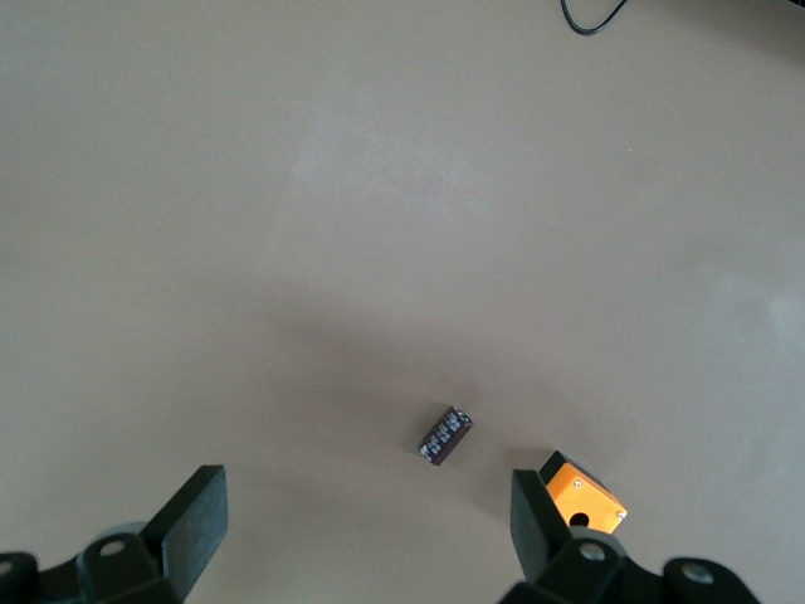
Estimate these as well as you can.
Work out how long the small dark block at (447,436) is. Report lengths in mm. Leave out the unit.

64

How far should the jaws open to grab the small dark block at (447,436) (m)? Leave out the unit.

0.033

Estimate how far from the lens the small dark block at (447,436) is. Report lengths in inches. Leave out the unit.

20.6

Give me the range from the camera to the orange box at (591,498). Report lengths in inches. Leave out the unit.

19.7

